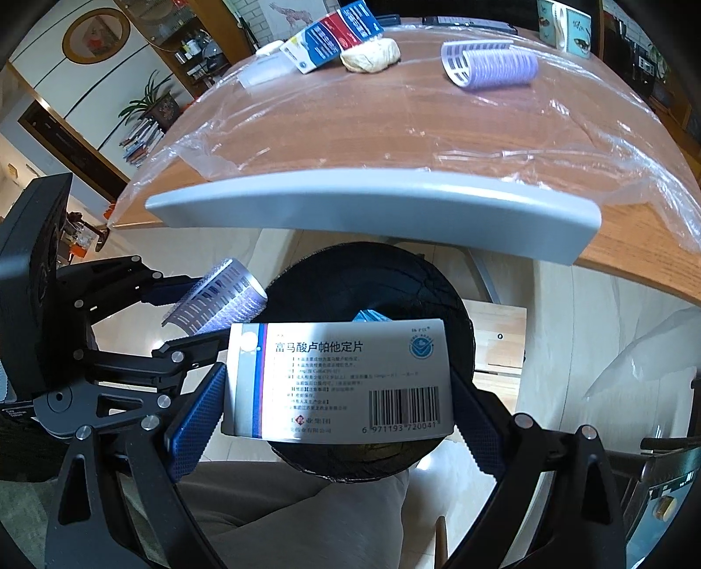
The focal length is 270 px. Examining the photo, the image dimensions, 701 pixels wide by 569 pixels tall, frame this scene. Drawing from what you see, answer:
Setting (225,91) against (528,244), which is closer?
(528,244)

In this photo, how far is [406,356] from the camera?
0.336 feet

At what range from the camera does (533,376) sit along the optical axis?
680mm

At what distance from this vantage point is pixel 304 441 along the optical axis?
0.09m

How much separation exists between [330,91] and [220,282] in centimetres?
18.2

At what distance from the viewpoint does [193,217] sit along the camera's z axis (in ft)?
0.57

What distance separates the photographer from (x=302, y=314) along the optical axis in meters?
0.34

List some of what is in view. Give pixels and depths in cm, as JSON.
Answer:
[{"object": "white medicine box", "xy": [337, 376], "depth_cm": 10.1}, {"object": "round black bin", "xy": [451, 298], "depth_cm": 22.9}]

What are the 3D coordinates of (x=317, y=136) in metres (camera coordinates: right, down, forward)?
(-0.013, -0.106, 0.159)

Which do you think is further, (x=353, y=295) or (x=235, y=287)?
(x=353, y=295)

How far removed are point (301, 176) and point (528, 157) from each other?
0.12m

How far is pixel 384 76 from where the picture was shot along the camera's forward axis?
0.563 feet

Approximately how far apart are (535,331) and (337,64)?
0.92 metres

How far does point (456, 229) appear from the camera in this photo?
10.7 cm

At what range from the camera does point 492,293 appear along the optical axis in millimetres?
735

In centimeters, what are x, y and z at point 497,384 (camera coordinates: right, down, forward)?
(26.8, 14.9, 37.6)

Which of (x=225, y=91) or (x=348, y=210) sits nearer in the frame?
(x=348, y=210)

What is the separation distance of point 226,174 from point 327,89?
12.0 centimetres
